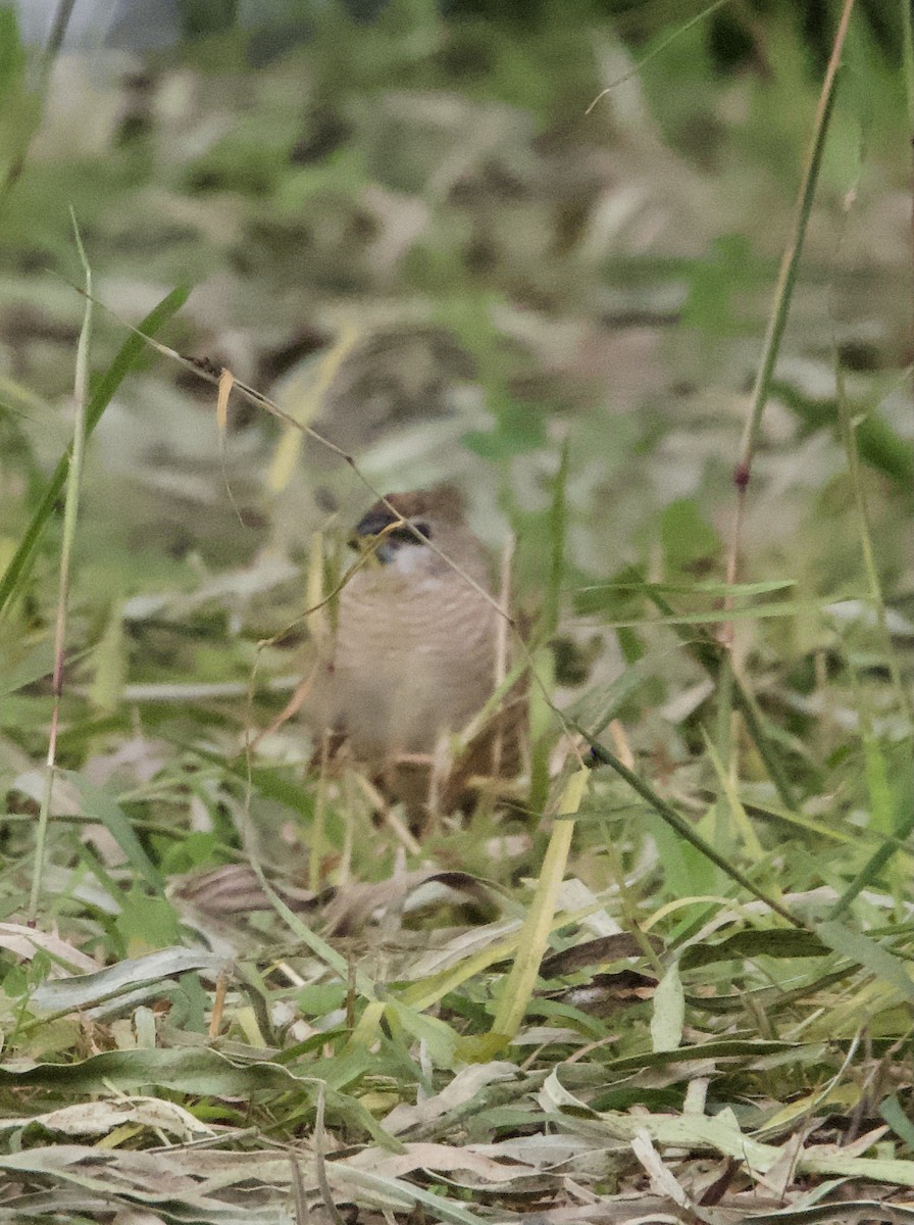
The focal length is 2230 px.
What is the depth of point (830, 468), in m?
0.735
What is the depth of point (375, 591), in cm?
58.1
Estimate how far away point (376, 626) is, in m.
0.579
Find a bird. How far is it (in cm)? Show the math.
Position in the image: (415, 654)
Endpoints: (412, 492), (420, 811)
Span in the image = √((420 - 412)² + (811 - 492)²) = 319 px
Physical span ≈ 8.2 cm
Distance from the camera = focal length · physical span / span in the image = 2230 · 8.2 / 319 = 57.3 cm
